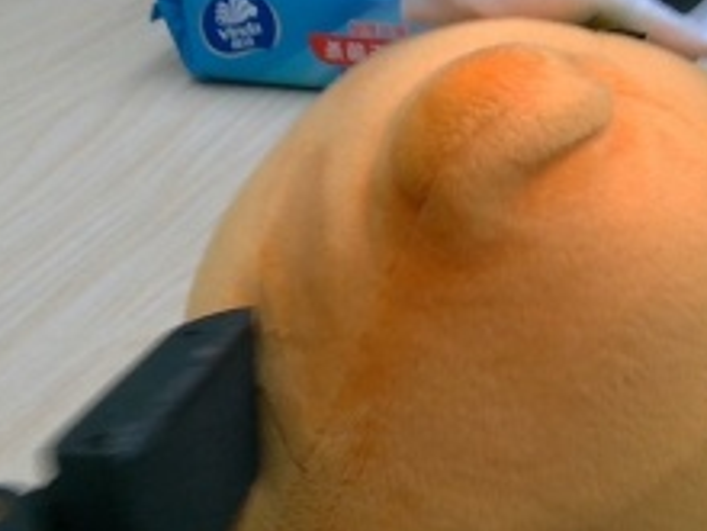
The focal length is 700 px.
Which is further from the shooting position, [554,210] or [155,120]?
[155,120]

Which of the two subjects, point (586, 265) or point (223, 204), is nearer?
point (586, 265)

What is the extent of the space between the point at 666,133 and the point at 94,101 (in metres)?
0.31

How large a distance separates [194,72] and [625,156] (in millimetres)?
296

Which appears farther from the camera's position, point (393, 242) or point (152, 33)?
point (152, 33)

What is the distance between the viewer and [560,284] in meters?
0.07

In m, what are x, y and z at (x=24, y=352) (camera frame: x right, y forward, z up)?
(-0.096, 0.221, -0.026)

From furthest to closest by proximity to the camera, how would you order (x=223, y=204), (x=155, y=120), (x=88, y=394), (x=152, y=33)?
(x=152, y=33) → (x=155, y=120) → (x=223, y=204) → (x=88, y=394)

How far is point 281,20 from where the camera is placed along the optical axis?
1.032 ft

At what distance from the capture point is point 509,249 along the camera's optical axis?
75mm

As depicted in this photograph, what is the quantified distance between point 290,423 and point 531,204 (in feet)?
0.13

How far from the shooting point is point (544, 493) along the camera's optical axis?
0.07 metres

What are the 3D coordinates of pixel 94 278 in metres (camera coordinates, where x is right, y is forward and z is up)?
(-0.084, 0.245, -0.005)

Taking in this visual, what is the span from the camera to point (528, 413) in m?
0.07

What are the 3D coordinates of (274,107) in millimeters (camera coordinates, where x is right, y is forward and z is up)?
(-34, 327, 71)

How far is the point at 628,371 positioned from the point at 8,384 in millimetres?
189

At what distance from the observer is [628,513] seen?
2.90 inches

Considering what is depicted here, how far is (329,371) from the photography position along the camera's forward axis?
0.08m

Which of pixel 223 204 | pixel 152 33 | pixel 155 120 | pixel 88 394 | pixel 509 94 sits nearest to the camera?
pixel 509 94

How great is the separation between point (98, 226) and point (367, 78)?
19.7 centimetres

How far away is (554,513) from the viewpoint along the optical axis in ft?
0.24

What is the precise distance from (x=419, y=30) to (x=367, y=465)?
77 millimetres

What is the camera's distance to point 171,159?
0.979 ft
